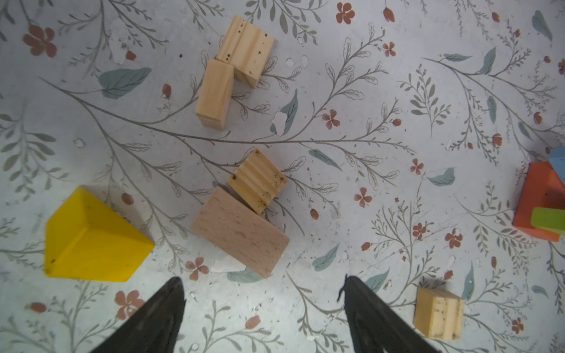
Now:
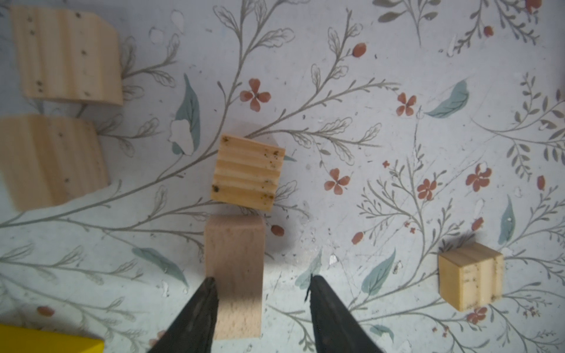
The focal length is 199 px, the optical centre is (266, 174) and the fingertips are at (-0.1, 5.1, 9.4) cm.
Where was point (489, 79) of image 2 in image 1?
[467, 174]
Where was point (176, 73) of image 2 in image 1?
[292, 86]
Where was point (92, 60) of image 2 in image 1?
[261, 58]
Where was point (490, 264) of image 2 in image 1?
[455, 303]
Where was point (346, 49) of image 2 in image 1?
[390, 118]
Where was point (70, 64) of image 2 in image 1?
[250, 54]
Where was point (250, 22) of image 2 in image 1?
[342, 80]
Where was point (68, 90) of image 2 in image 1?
[241, 65]
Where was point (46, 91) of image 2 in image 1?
[230, 60]
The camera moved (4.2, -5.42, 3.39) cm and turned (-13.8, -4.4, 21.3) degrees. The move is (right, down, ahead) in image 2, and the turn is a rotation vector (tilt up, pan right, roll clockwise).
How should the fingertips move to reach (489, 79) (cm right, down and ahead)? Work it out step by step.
In image 1: (467, 174)
Lens distortion: small, but non-square pixels can throw off triangulation
Depth ~ 11.3 cm
Right of the camera ~ 12.8 cm
Down from the camera ~ -5.1 cm
Offset = (right, down, depth) - fingertips = (12.8, -5.1, 11.3) - (-0.1, 5.1, 9.4) = (12.9, -10.2, 1.9) cm
Between the fingers? no
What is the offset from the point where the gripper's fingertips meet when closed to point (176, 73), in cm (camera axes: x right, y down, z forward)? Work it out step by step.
In image 1: (292, 86)
Lens distortion: small
With the camera's turn undone = (292, 86) rotated by (13.8, 4.4, -21.3) degrees = (263, 13)
Parallax in x = 263 - 176 = 87 px
Pixels from centre = 263 - 266 = -3 px
Depth = (focal length * move right - pixels from centre * move ahead) / parallax = (199 * 4.2 - (-3) * 3.39) / 87 = (835.8 - (-10.17)) / 87 = 845.97 / 87 = 9.7 cm
Right of the camera ~ -4.4 cm
Down from the camera ~ -4.6 cm
Offset = (right, down, depth) - fingertips = (-4.4, -4.6, 9.7) - (-0.1, 5.1, 9.4) = (-4.3, -9.7, 0.3) cm
Between the fingers? no
